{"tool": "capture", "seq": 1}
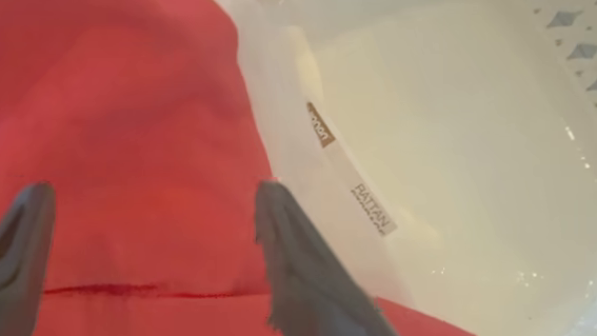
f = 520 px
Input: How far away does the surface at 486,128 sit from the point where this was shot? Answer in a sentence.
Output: The depth of the surface at 486,128 is 20.6 cm.
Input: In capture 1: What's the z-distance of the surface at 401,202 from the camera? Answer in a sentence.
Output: The distance between the camera and the surface at 401,202 comes out to 20.1 cm.
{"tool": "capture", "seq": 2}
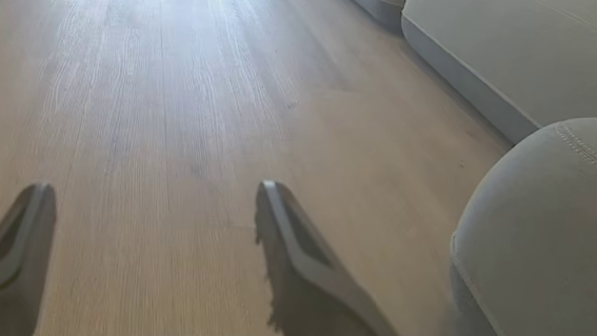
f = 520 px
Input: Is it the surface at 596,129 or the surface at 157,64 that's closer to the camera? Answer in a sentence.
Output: Of the surface at 596,129 and the surface at 157,64, the one in front from the camera's view is the surface at 596,129.
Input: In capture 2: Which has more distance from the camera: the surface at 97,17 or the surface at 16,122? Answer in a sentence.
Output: Measured from the camera, the farther of the surface at 16,122 and the surface at 97,17 is the surface at 97,17.
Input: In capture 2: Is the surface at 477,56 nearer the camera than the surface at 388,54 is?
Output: Yes.
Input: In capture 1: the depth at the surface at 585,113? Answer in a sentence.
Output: The estimated depth of the surface at 585,113 from the camera is 18.3 cm.
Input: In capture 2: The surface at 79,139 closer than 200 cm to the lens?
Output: Yes.
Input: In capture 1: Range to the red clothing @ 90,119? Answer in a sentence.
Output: Measured from the camera, the red clothing @ 90,119 is 14.4 cm away.
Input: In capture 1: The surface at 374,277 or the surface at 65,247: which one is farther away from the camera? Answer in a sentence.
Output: Between the surface at 374,277 and the surface at 65,247, the one lying at greater depth is the surface at 374,277.
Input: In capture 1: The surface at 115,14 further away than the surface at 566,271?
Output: No.
